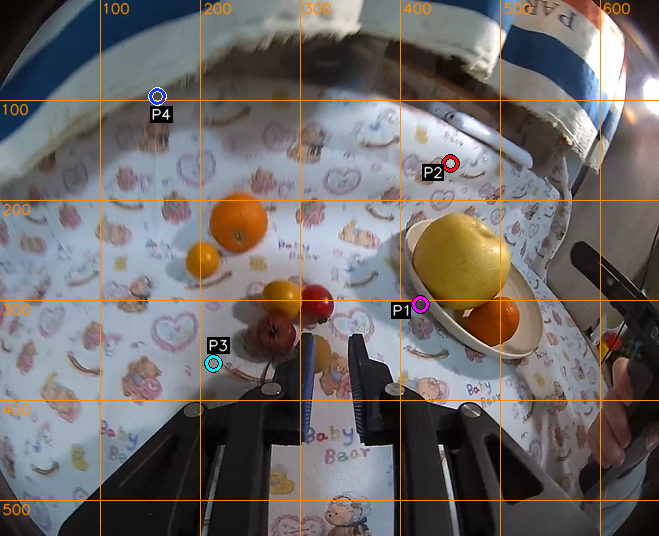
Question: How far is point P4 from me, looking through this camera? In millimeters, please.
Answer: ~128 millimetres.

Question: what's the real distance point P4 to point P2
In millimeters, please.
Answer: ~288 millimetres.

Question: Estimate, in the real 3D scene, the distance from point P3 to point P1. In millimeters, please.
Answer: ~182 millimetres.

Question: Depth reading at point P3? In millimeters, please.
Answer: ~144 millimetres.

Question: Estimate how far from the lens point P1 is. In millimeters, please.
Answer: ~224 millimetres.

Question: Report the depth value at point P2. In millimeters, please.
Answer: ~231 millimetres.

